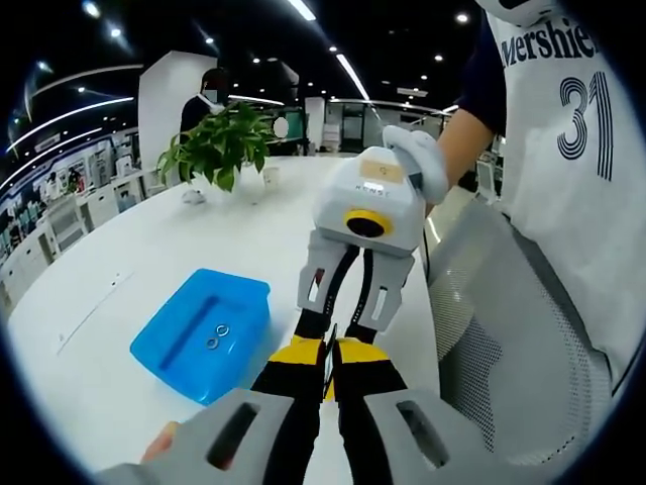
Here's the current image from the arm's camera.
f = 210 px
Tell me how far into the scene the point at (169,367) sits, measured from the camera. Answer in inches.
6.8 inches.
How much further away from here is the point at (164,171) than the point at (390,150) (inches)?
13.3 inches.
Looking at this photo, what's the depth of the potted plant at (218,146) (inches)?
18.5 inches.
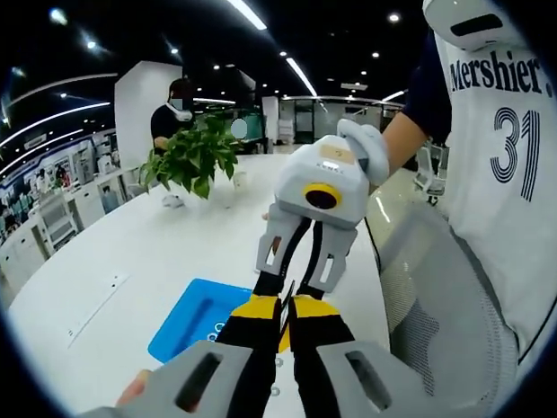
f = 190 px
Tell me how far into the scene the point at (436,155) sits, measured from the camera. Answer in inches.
143.7 inches.
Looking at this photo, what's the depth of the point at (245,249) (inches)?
18.3 inches.
